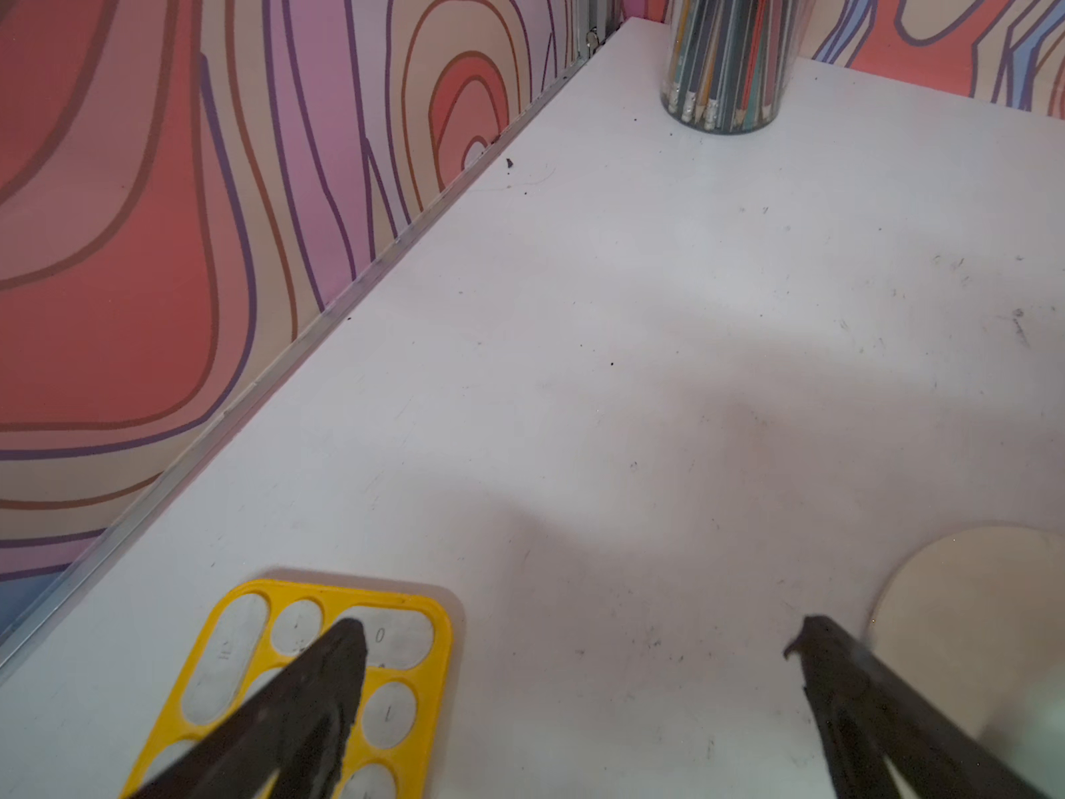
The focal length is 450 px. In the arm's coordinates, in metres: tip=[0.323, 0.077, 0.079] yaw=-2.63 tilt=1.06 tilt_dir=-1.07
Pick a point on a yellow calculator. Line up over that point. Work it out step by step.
Yellow calculator: pixel (269, 617)
Spot straight below the gripper: (575, 670)
Error right in the image ≈ -0.105 m
Error up in the image ≈ 0.014 m
Image right, in the arm's axes = (cos(yaw), sin(yaw)) = (cos(-2.63), sin(-2.63)) = (-0.872, -0.490)
Image up, in the arm's axes = (-sin(yaw), cos(yaw)) = (0.490, -0.872)
Move = error right × image right + error up × image up = -0.105 × (-0.872, -0.490) + 0.014 × (0.490, -0.872) = (0.098, 0.039) m
Goal = tip + move = (0.323, 0.077) + (0.098, 0.039) = (0.421, 0.116) m
Distance to move = √(0.098² + 0.039²) = 0.105 m
Lined up before the move (within 0.02 m)? 0.105 ≥ 0.02, so no
